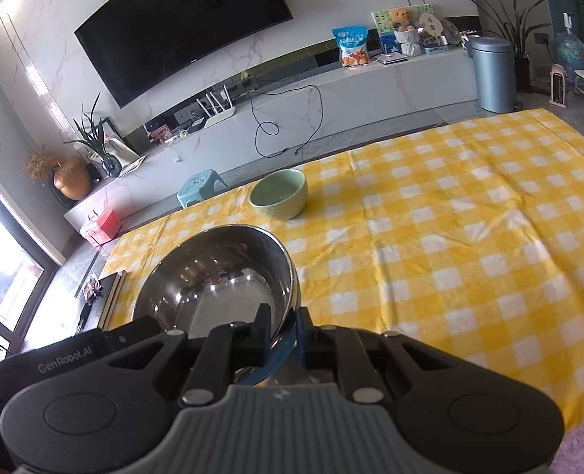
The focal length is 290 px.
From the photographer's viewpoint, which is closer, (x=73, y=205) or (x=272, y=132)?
(x=272, y=132)

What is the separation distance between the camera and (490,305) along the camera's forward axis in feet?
0.837

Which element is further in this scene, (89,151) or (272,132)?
(89,151)

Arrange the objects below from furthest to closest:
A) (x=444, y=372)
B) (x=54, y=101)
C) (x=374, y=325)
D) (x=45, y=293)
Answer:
(x=45, y=293) > (x=54, y=101) > (x=374, y=325) > (x=444, y=372)

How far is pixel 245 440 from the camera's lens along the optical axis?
0.042 meters

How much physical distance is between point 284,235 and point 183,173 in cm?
149.4

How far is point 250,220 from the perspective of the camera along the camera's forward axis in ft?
1.732

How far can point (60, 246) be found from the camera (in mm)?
2025

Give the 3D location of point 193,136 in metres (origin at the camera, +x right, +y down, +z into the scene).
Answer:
(-0.580, -0.600, 1.579)

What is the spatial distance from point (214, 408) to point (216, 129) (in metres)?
1.690

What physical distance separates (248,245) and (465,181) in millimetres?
377

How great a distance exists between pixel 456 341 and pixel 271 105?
58.69 inches

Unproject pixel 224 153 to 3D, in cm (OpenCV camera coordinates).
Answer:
(-40.0, -50.1, 164.6)

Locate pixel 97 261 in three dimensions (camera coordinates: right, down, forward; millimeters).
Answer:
(-1357, 166, 1699)

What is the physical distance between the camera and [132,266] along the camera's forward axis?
58.8 centimetres

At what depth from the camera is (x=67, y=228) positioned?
2091mm

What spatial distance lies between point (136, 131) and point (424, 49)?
6.520 feet

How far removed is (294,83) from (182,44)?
0.712 m

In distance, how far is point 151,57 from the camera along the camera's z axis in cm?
135.3

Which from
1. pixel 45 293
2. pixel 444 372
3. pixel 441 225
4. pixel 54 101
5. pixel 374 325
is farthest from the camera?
pixel 45 293

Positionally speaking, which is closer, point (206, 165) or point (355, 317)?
point (355, 317)

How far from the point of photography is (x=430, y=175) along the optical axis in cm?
43.2

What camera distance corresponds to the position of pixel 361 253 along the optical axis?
0.379 m
